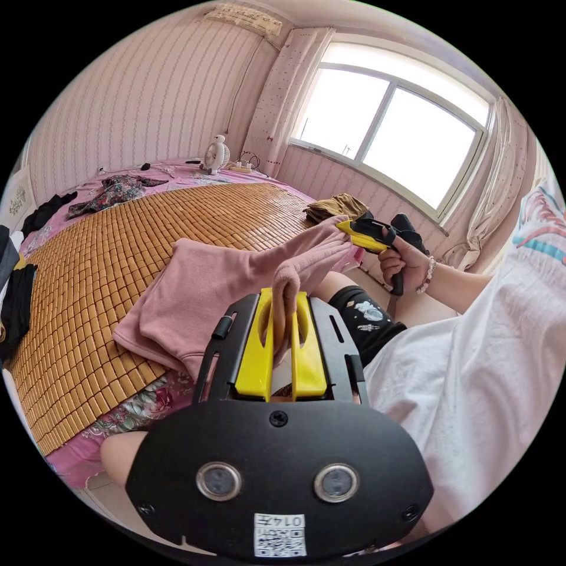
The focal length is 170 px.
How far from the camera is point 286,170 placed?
7.148ft

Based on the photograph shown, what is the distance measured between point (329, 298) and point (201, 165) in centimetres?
183.8

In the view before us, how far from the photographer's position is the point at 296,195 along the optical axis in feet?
4.697

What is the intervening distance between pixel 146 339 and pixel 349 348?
1.402 ft

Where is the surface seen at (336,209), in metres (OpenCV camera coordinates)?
(0.335, -0.512, 0.982)

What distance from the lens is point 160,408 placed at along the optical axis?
0.258 metres

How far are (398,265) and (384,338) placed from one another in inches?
6.57

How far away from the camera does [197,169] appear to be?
1.316 metres

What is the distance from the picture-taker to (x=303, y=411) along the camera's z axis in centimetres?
4.8

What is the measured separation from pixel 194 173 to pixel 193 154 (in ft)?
3.829

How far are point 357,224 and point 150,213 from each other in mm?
945

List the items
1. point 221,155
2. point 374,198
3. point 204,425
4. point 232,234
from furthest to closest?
point 374,198 > point 221,155 > point 232,234 > point 204,425

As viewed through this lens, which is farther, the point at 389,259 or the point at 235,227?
the point at 235,227

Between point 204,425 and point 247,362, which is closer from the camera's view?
point 204,425

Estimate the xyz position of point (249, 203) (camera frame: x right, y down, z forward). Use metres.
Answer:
(-0.244, -0.563, 1.001)

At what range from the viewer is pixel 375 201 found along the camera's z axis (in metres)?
1.705

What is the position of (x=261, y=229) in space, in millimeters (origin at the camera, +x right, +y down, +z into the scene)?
(-124, -299, 805)

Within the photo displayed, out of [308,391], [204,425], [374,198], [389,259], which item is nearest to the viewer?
[204,425]

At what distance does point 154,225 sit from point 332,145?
244.2 cm

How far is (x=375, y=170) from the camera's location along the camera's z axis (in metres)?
1.622

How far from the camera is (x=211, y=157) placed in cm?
120.0

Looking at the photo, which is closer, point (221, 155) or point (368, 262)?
point (221, 155)

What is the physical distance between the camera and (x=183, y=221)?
66.7cm
